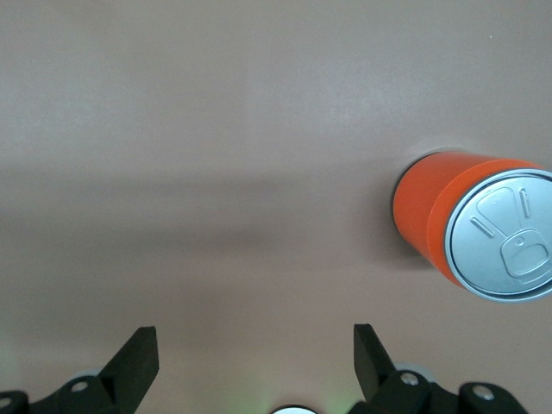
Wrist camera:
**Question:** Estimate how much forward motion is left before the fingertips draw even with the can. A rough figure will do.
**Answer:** 9 in.

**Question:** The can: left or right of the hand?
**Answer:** Right.

